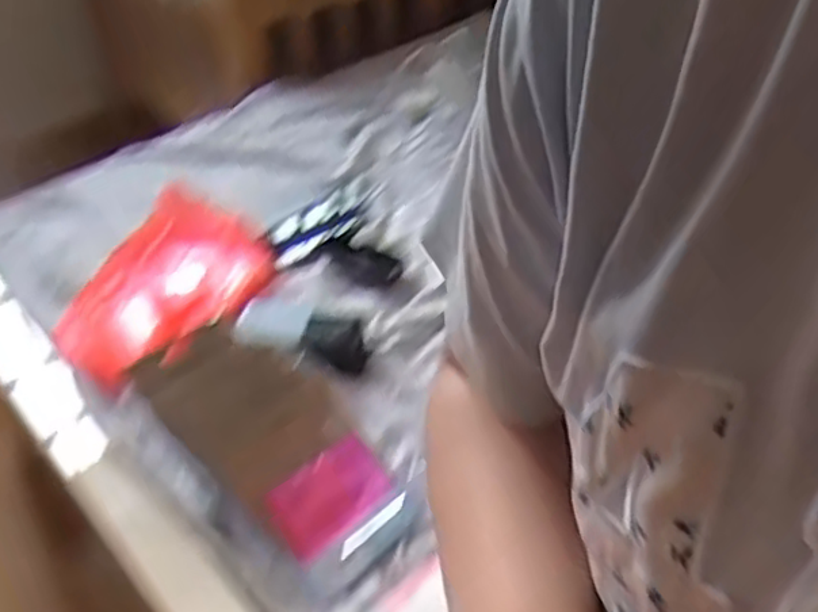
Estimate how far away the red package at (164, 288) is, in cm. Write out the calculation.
Edges: (234, 215), (95, 382)
Physical span: about 23.5 cm
Apparent span = sqrt((234 - 95)^2 + (382 - 215)^2) = 217 px
Focal length: about 840 px
Distance from the camera = focal length * physical span / apparent span = 840 * 23.5 / 217 = 91.0 cm
